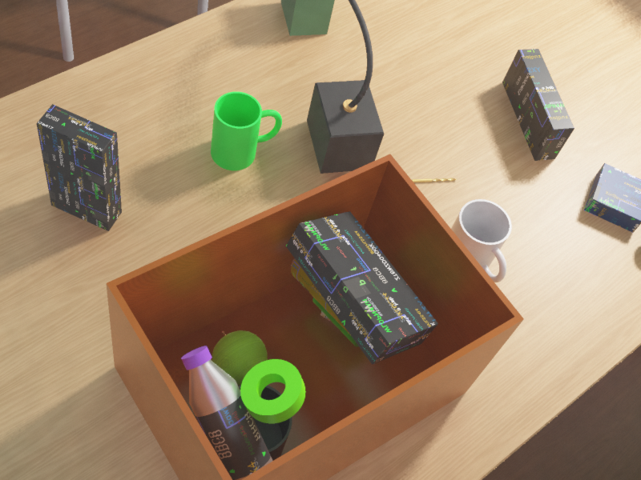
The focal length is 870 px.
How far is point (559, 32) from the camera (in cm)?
156.6
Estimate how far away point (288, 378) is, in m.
0.926
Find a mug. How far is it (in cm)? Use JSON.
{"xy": [485, 229], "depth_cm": 127.2}
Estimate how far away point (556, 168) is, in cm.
139.3
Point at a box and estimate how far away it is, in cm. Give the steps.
Pixel: (537, 105)
Endpoints: (516, 53), (558, 153)
Size in pixels = sqrt((558 - 516)^2 + (153 - 53)^2) = 108 px
Physical size: about 18.1 cm
Distance from the camera = focal length * physical size / size in pixels = 870 * 18.1 / 108 = 145.8 cm
